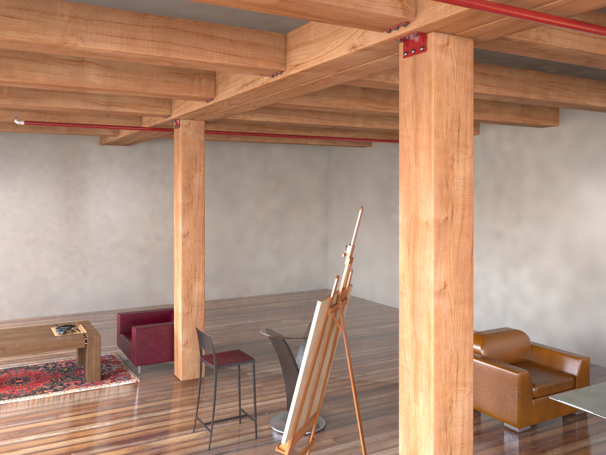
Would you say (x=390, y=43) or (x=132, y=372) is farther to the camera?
(x=132, y=372)

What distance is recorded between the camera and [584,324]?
7.71 meters

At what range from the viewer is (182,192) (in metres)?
6.91

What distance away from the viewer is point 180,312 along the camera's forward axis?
7008 mm

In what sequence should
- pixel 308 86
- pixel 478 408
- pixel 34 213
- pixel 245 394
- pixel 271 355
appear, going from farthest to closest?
pixel 34 213 → pixel 271 355 → pixel 245 394 → pixel 478 408 → pixel 308 86

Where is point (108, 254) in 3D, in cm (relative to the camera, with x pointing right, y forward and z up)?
(-364, 1110, -51)

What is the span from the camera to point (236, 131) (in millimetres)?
8747

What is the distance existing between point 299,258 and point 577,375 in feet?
25.4

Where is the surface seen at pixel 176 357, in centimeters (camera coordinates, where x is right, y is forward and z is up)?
(-152, 718, -156)

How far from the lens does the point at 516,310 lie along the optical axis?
28.5 feet

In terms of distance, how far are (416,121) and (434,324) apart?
1.09 meters

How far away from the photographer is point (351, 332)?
369 inches

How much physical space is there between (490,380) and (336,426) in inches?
61.5

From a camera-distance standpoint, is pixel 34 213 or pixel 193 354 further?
pixel 34 213

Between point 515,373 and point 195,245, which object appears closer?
point 515,373

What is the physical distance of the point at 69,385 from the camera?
6.86 meters

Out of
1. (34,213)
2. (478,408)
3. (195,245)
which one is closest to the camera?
(478,408)

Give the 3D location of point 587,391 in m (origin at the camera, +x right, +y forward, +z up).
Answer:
(2.38, 4.94, -1.37)

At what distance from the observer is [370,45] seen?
3303mm

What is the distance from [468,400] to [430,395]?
0.85 feet

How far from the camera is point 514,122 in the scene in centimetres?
747

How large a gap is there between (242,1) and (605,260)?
644cm

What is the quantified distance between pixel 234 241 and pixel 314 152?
2723 millimetres
